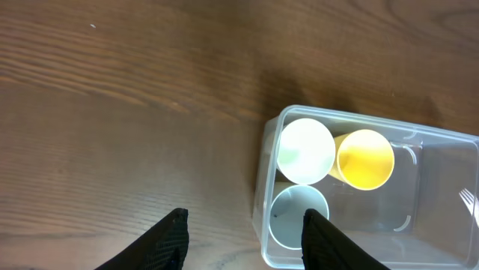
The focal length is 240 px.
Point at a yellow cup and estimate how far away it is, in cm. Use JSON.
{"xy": [363, 166], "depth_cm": 33.5}
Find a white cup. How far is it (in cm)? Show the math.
Location: (307, 153)
Edge pixels: (306, 118), (306, 184)
Size in pixels = 184 − 118 = 66 px
True size ≈ 7.8 cm
Distance = focal length × true size ÷ size in pixels = 240 × 7.8 ÷ 66 = 28.4 cm
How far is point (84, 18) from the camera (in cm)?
32.4
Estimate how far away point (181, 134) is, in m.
0.35
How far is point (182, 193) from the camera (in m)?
0.35
